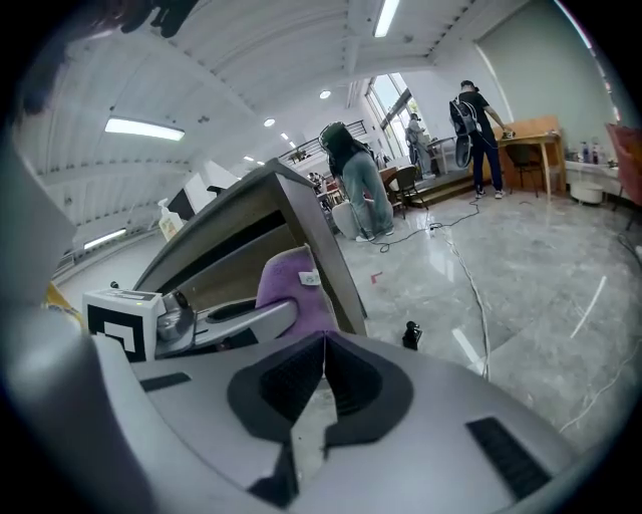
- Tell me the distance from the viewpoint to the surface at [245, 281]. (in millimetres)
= 274
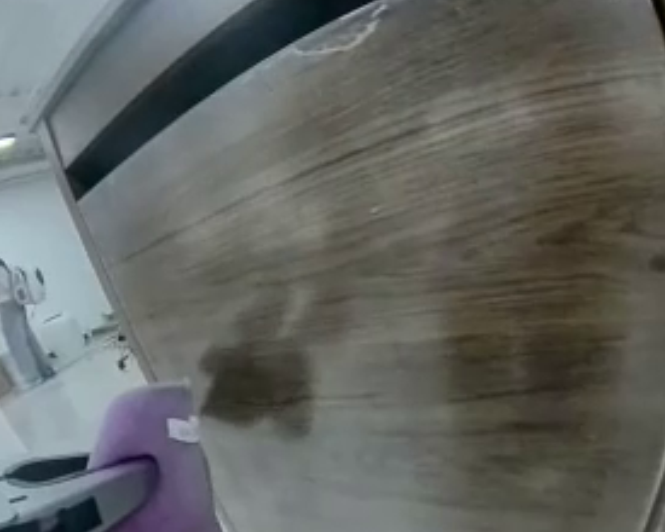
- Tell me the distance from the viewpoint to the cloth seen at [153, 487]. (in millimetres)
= 186
